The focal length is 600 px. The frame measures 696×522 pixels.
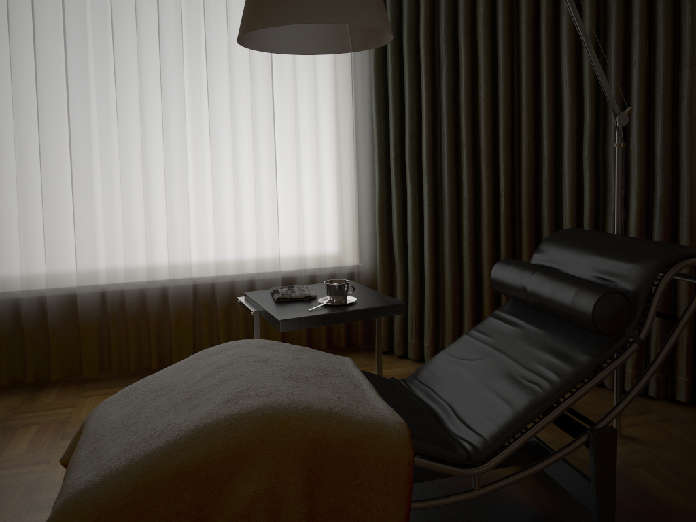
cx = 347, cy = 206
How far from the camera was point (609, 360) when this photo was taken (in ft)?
8.73

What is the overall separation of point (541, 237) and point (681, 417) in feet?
3.13

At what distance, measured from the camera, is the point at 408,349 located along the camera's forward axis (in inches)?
124

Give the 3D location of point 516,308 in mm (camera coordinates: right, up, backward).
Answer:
(575, -347, -2043)

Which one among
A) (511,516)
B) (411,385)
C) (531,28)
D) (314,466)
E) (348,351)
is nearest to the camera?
(314,466)

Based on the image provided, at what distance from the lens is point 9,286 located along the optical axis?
2.87 metres

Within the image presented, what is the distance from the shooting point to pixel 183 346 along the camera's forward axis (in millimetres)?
3084

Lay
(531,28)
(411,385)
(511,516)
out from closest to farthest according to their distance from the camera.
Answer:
1. (511,516)
2. (411,385)
3. (531,28)

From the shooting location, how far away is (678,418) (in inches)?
94.3

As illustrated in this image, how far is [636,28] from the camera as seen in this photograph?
99.7 inches

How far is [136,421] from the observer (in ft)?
4.95

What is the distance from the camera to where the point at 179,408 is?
148 cm

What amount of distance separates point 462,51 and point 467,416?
5.98ft

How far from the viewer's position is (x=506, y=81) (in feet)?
9.28

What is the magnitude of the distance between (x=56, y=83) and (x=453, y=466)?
2485 millimetres

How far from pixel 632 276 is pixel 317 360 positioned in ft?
3.07

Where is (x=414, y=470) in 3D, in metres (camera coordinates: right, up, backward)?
(0.20, -0.78, -1.78)

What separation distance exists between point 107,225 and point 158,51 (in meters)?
0.90

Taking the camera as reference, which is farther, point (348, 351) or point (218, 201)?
point (348, 351)

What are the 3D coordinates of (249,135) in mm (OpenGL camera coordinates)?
(-512, 372, -3128)

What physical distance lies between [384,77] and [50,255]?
188 cm

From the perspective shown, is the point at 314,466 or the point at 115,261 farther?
the point at 115,261
